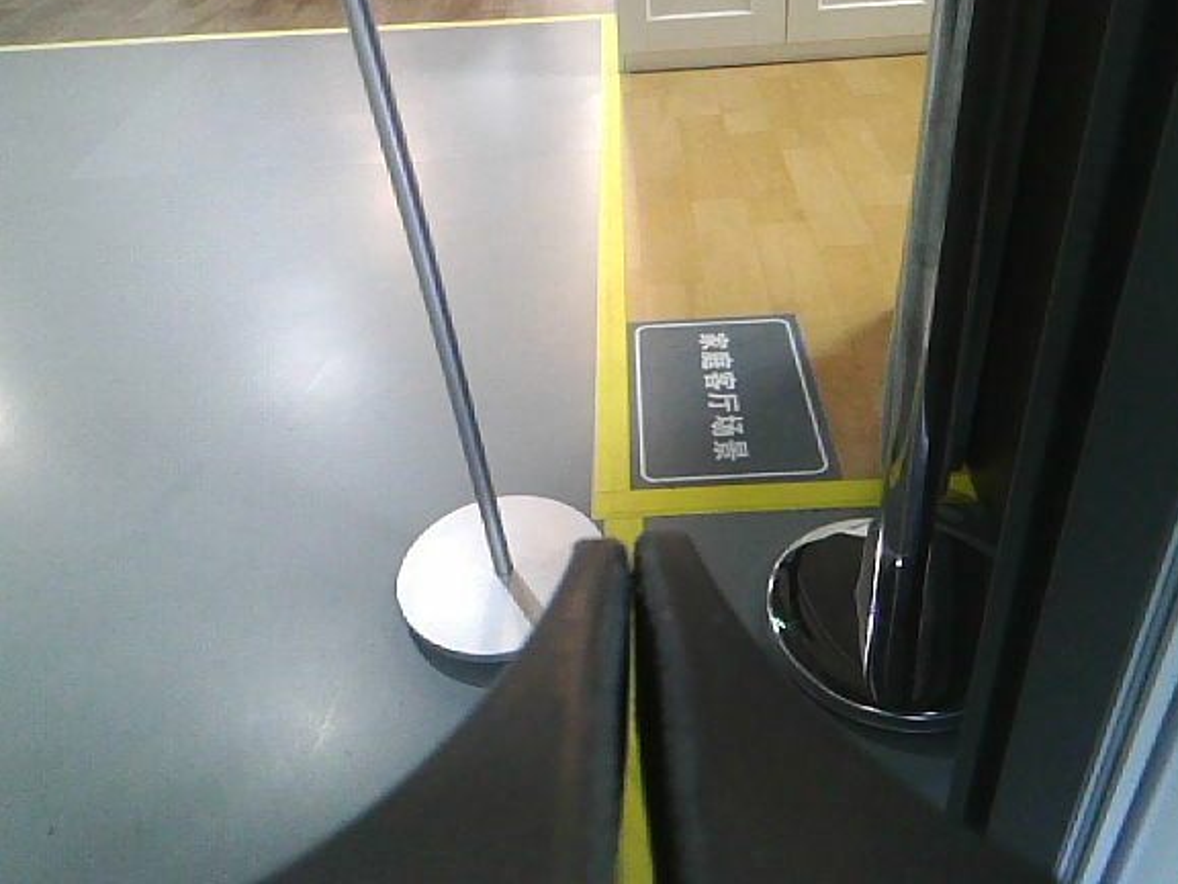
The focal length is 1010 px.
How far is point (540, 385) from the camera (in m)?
1.679
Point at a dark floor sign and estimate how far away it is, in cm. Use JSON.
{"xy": [733, 402], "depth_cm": 161.1}
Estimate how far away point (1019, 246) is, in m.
1.168
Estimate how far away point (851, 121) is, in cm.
250.8
